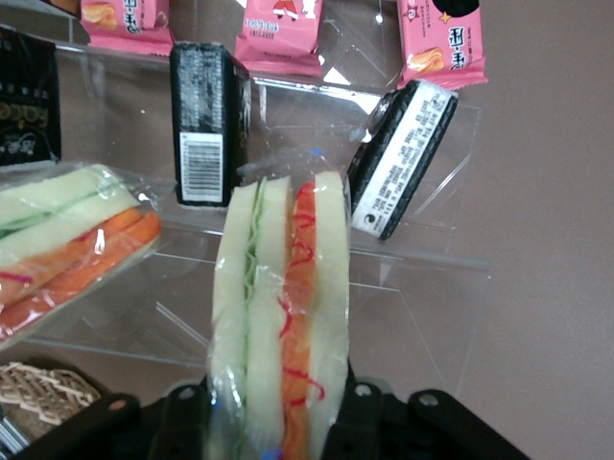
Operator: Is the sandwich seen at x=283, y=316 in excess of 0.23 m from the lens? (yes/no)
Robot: no
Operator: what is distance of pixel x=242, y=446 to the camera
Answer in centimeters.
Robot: 10.4 cm
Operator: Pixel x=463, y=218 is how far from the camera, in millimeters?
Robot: 320 mm
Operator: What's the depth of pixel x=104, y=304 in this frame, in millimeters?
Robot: 346 mm
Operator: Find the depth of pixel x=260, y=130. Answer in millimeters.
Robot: 306 mm
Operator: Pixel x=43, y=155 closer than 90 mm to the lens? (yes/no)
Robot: no
